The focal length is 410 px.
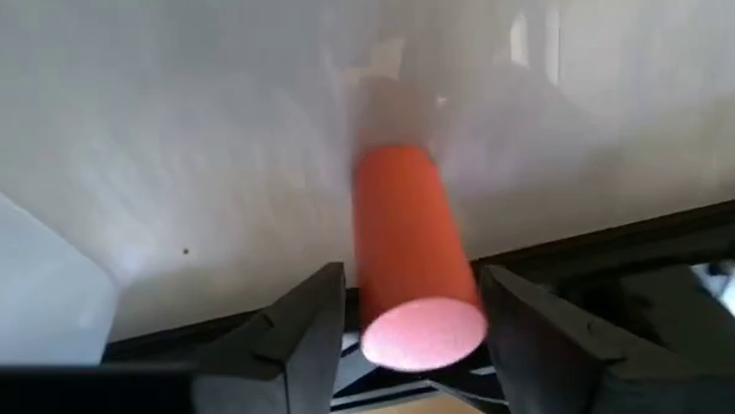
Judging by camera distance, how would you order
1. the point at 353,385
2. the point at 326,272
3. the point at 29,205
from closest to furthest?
the point at 326,272 → the point at 29,205 → the point at 353,385

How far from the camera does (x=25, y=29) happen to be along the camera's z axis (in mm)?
103

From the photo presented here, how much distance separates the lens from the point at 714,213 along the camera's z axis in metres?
0.150

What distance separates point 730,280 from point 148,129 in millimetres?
191

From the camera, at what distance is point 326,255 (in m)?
0.160

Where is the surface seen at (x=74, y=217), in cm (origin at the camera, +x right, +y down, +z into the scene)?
(-10.1, 0.3, 14.1)

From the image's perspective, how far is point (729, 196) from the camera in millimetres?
152

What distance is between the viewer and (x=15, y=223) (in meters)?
0.137

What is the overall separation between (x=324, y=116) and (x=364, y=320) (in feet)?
0.201

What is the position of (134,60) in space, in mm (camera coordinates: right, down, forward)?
(-62, -39, 109)

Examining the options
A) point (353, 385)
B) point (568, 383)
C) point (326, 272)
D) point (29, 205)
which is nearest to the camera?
point (568, 383)

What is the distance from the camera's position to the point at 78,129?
0.121 metres

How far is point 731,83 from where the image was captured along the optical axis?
12.2 cm

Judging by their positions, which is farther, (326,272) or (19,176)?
(19,176)

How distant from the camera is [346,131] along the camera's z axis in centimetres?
12.6

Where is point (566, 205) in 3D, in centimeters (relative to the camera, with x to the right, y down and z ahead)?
(7.5, 0.0, 15.1)

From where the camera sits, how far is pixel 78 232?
145mm

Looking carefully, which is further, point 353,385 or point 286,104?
point 353,385

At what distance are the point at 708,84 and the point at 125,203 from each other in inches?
7.55

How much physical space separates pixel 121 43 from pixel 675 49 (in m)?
0.153

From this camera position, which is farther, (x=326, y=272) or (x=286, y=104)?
(x=286, y=104)

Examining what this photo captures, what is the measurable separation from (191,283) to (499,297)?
4.93 inches

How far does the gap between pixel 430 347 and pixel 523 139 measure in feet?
0.242
